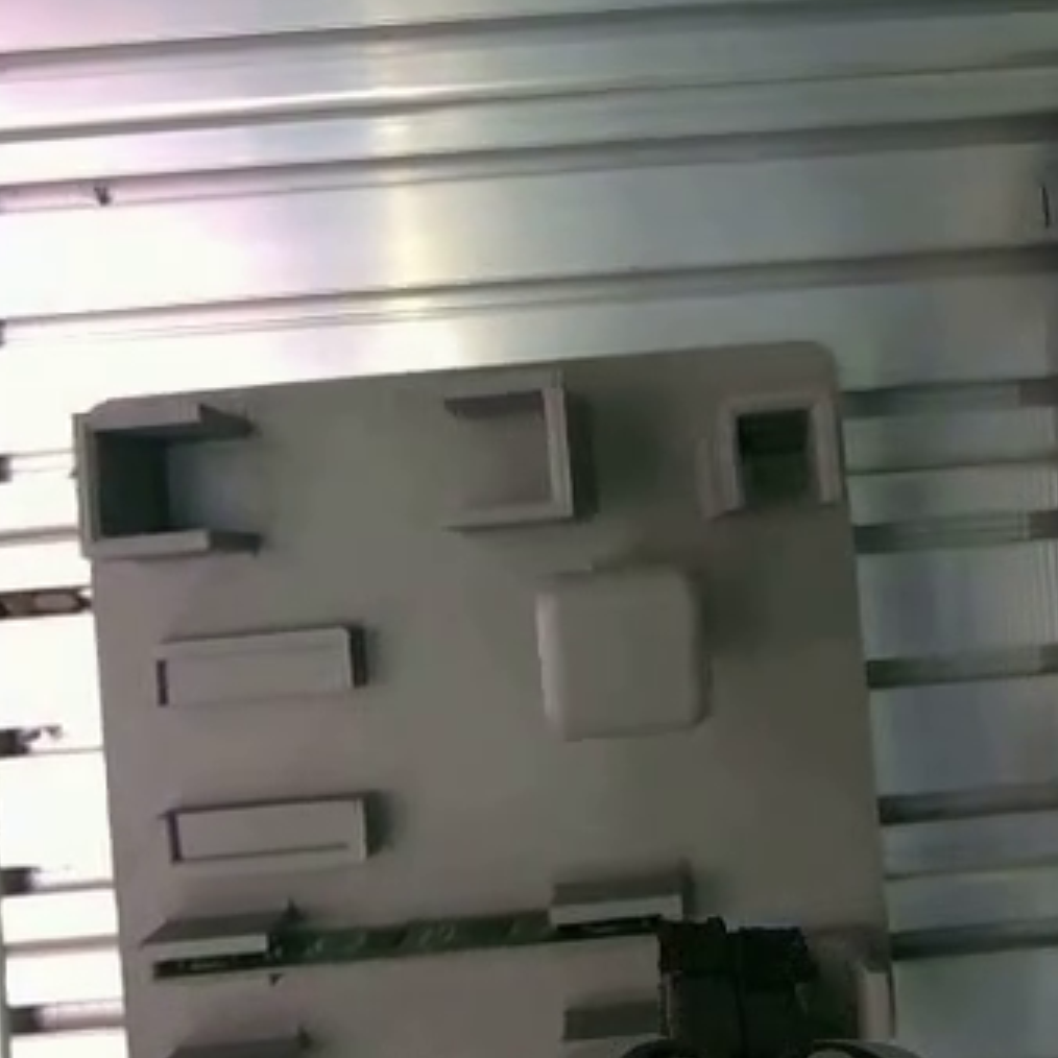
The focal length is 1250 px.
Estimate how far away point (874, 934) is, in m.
0.354
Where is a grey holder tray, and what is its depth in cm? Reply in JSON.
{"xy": [690, 524], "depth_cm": 35.7}
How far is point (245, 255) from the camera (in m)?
0.364
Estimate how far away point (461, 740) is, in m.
0.352
